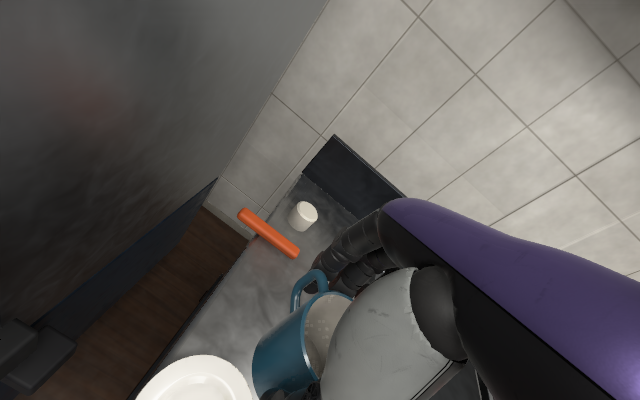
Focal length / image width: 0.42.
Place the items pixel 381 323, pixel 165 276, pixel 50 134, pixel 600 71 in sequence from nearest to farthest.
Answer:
pixel 381 323 < pixel 50 134 < pixel 600 71 < pixel 165 276

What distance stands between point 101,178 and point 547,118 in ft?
4.576

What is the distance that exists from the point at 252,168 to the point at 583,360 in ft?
5.125

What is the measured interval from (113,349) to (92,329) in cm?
11.6

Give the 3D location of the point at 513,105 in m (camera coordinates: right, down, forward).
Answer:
(0.745, -0.364, 1.079)

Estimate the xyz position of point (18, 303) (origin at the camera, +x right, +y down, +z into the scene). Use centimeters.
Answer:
(-52.4, 18.0, 48.7)

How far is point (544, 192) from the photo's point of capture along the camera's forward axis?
1213 millimetres

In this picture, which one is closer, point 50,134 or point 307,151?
point 50,134

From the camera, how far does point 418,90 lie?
1.138 metres

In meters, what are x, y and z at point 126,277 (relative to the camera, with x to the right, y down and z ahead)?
(-0.718, 0.287, 1.039)

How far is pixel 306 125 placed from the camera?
1.340 meters

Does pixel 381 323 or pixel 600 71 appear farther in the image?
pixel 600 71

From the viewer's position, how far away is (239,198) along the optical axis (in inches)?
66.53

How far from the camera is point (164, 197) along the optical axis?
2.512 ft

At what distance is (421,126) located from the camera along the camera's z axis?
120.6 centimetres

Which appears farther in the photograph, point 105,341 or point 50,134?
point 105,341

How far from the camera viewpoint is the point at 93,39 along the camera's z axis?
262mm

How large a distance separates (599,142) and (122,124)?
4.938 feet

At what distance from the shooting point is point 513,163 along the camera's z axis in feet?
3.889

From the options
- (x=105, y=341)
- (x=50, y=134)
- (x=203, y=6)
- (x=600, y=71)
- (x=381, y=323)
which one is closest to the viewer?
(x=381, y=323)

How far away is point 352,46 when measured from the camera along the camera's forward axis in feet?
3.670

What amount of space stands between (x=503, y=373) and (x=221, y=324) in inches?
20.35

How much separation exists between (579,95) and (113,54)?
137.5 centimetres
